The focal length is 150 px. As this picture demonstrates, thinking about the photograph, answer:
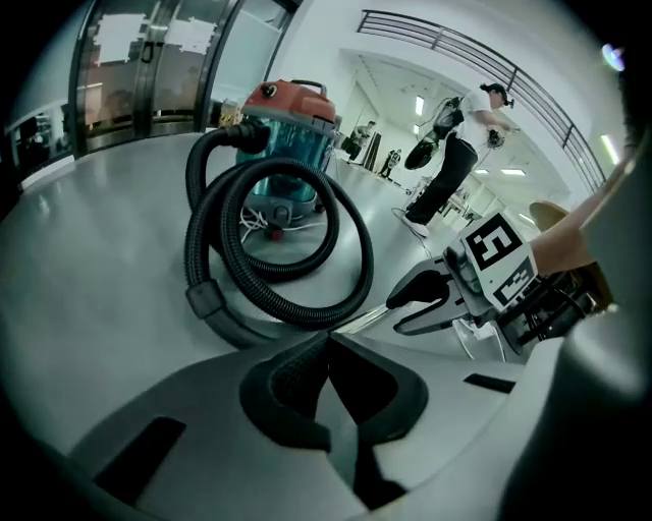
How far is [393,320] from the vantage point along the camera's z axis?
0.396m

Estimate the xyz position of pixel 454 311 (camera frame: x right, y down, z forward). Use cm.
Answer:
(15.8, 6.7, 15.1)

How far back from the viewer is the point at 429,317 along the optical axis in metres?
0.170

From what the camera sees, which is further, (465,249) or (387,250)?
(387,250)

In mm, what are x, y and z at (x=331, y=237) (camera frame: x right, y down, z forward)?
(14, -54, 415)

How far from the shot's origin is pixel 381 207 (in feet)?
4.163

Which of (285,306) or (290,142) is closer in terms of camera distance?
(285,306)

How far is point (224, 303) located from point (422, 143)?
1.739m

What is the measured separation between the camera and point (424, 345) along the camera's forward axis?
14.14 inches

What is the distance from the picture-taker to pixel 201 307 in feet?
0.544

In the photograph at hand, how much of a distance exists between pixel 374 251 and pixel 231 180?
1.851 ft

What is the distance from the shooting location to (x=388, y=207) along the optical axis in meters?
1.364

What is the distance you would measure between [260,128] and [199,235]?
0.297 metres

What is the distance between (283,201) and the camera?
421 mm

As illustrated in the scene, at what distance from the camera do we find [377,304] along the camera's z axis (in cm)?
42.3

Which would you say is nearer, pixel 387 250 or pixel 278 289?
pixel 278 289

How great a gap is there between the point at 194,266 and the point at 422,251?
3.433ft

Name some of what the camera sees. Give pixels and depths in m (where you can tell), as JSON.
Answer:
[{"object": "person", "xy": [453, 163], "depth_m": 0.800}, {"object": "red vacuum cleaner", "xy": [290, 111]}]
